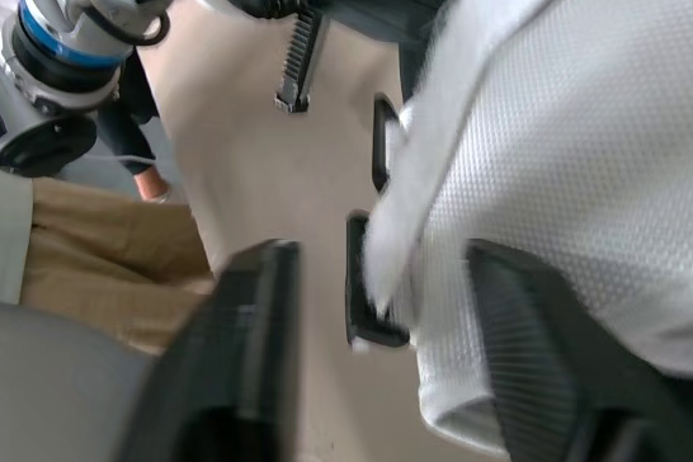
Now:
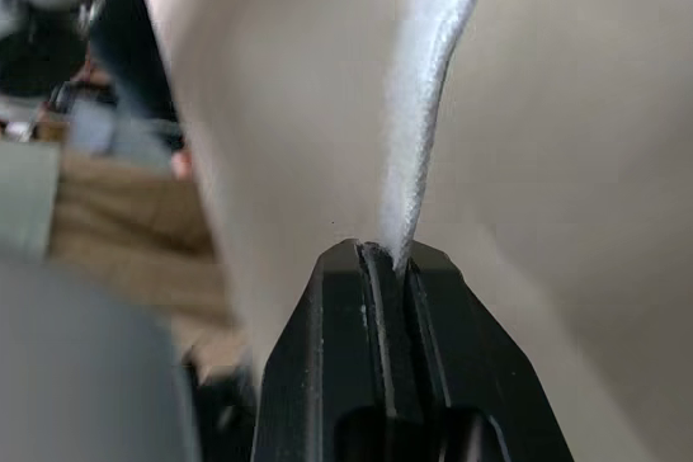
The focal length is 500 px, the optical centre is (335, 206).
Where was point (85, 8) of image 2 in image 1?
[109, 105]
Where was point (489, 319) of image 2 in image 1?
on the gripper
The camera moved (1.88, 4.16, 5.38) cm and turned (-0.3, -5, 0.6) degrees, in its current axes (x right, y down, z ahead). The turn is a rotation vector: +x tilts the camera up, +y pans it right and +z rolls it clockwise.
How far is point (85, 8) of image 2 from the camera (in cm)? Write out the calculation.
In image 1: (109, 105)
Lens distortion: small
Without the rotation = (109, 105) rotated by (0.3, 5, -0.6) degrees = (158, 108)
Parallax in y = 108 − 8 = 100 px
Pixels from centre = 108 − 206 = -98 px
Depth = (focal length × move down − pixels from centre × move ahead) / parallax = (500 × 4.16 − (-98) × 5.38) / 100 = (2080 − (-527.24)) / 100 = 2607.24 / 100 = 26.1 cm
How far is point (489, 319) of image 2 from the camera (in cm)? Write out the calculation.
In image 1: it moves with the camera, so can't triangulate
Estimated depth ≈ 6.8 cm
